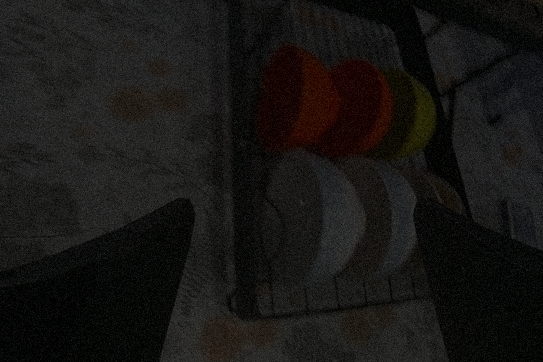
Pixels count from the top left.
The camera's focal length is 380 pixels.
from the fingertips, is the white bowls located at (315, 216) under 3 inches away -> No
